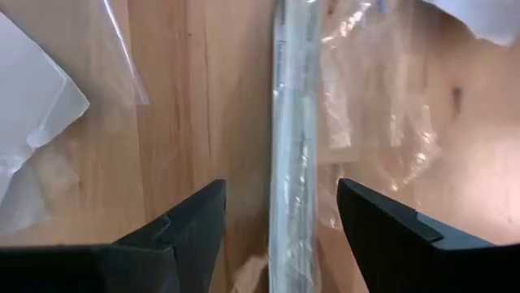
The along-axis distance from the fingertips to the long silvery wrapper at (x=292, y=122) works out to 5 cm.
